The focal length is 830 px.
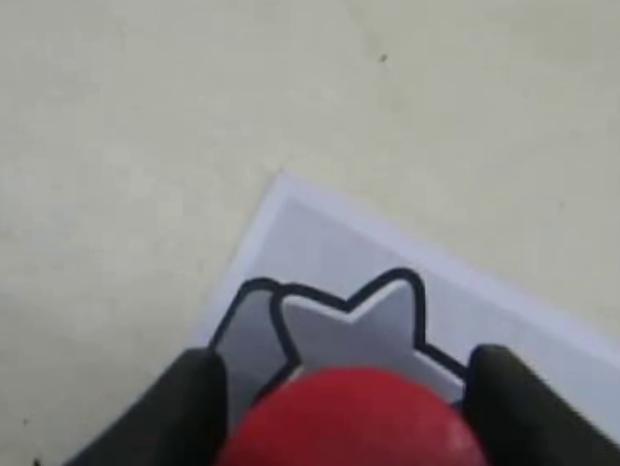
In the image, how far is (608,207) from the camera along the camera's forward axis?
0.516 ft

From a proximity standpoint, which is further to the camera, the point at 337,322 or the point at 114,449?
the point at 337,322

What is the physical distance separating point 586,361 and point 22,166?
0.109m

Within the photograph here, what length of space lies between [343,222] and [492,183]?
29 mm

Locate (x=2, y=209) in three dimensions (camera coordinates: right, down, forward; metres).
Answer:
(-0.056, -0.004, 0.153)

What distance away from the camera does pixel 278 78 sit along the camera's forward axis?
0.526 feet

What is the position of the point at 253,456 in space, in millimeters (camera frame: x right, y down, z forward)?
(-6, 25, 95)

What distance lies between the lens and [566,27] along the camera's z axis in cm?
16.5

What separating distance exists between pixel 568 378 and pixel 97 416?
83 mm

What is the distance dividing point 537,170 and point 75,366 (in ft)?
0.302

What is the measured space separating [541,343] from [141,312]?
0.072 metres

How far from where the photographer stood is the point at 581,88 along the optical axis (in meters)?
0.162

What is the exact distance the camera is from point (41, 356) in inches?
5.84

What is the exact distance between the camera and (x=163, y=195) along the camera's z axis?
15.5 cm

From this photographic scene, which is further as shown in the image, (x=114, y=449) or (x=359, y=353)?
(x=359, y=353)

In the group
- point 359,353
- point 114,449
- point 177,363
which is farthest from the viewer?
point 359,353

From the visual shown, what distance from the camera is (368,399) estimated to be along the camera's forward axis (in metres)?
0.098

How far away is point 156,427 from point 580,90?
0.361 ft

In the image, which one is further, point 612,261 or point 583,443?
point 612,261

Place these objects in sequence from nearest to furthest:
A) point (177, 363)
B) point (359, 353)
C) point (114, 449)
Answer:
point (114, 449) → point (177, 363) → point (359, 353)

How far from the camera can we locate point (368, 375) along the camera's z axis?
0.330 feet

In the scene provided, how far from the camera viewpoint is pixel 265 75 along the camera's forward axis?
0.160 m

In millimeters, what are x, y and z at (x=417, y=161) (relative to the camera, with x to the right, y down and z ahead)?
(20, -14, 158)
